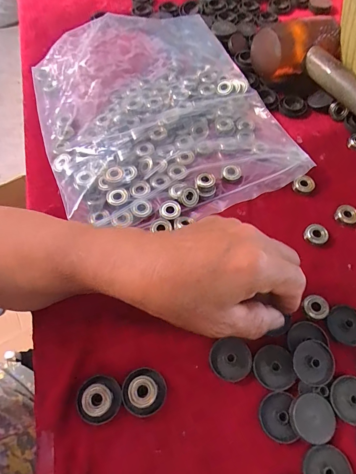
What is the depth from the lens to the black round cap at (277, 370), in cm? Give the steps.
Edge pixels: (274, 345), (274, 391)
Actual size across the view: about 3.7 cm
Size in pixels = 391 - 345 = 46 px
Focal length: about 330 px
Depth = focal length * actual size / size in pixels = 330 * 3.7 / 46 = 26.5 cm
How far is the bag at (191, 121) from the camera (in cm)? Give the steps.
Edge pixels: (47, 160), (314, 162)
Actual size across the view: about 29.9 cm
Size in pixels = sqrt((314 - 47)^2 + (162 - 160)^2) = 267 px
Depth = focal length * actual size / size in pixels = 330 * 29.9 / 267 = 37.0 cm
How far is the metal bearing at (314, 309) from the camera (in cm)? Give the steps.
Edge pixels: (302, 307), (329, 307)
Actual size across the view: about 2.3 cm
Size in pixels = 329 - 302 = 27 px
Depth = focal length * actual size / size in pixels = 330 * 2.3 / 27 = 28.1 cm
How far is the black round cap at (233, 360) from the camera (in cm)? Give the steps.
Edge pixels: (231, 337), (231, 382)
Actual size across the view: about 3.7 cm
Size in pixels = 382 - 337 = 45 px
Depth = focal length * actual size / size in pixels = 330 * 3.7 / 45 = 27.1 cm
